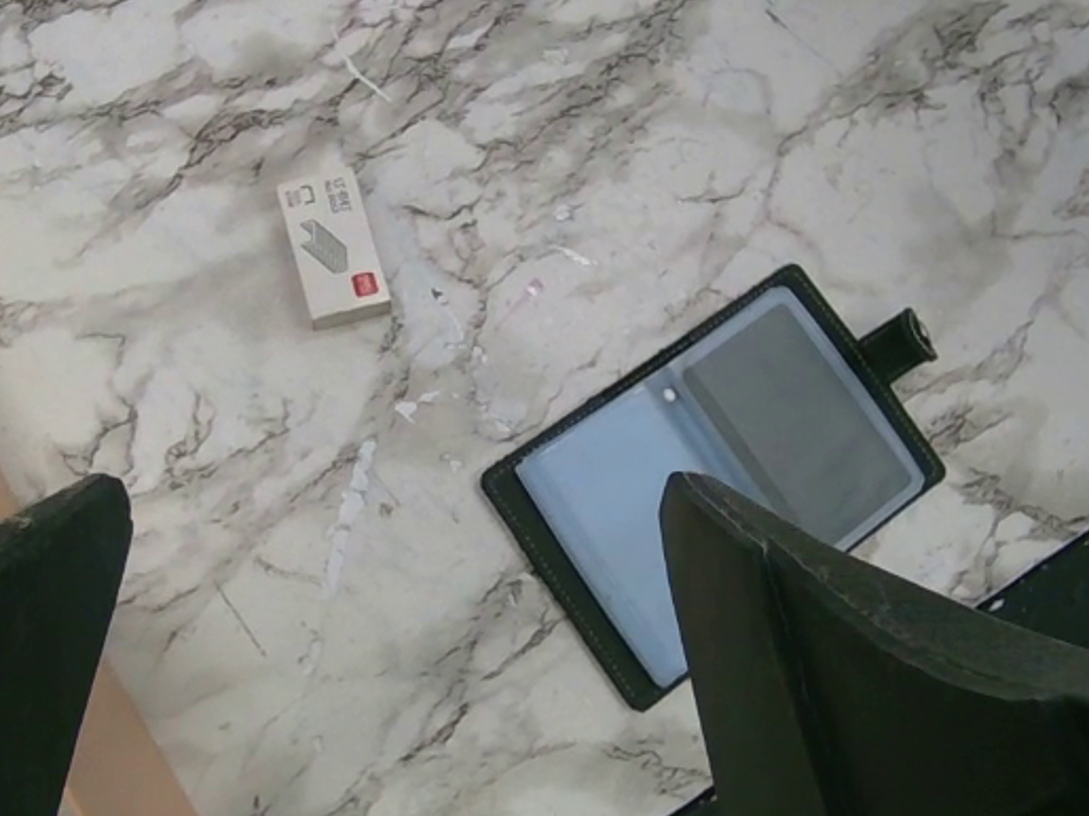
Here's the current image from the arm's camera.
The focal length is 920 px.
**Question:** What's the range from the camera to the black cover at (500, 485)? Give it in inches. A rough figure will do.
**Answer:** 13 in

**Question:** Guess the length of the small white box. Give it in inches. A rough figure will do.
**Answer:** 2 in

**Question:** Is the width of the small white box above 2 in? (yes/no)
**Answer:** No

